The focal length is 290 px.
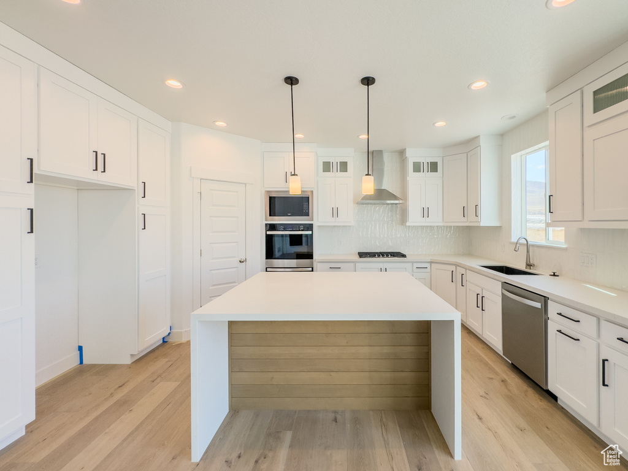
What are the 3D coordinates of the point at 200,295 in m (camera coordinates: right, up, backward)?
(-1.36, -0.73, -3.50)

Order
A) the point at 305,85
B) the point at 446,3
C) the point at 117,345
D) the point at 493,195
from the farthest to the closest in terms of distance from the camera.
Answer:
the point at 493,195, the point at 117,345, the point at 305,85, the point at 446,3

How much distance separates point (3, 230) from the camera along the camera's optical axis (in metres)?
1.71

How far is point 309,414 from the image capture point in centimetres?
206

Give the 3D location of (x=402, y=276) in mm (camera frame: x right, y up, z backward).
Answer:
(790, -369, -2594)

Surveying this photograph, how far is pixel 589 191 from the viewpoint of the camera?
83.1 inches

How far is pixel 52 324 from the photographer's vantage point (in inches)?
101

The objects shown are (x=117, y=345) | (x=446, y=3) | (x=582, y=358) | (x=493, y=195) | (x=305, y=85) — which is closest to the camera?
(x=446, y=3)

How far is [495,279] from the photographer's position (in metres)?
2.88

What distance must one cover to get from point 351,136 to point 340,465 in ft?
11.0

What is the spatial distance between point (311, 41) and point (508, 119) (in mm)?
2490

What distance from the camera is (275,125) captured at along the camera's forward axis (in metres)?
3.36

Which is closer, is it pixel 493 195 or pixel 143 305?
pixel 143 305

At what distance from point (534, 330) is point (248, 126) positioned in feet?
11.1

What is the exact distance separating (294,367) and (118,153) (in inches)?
94.0

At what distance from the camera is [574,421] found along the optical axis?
1942mm

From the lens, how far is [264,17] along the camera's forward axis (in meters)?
1.64

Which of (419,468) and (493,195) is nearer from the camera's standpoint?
(419,468)

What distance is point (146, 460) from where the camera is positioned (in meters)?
1.64

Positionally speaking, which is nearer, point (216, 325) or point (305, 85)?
point (216, 325)

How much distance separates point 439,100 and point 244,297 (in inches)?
96.6

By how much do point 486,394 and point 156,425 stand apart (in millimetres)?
2408

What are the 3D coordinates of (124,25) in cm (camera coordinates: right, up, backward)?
(-112, 124, -171)
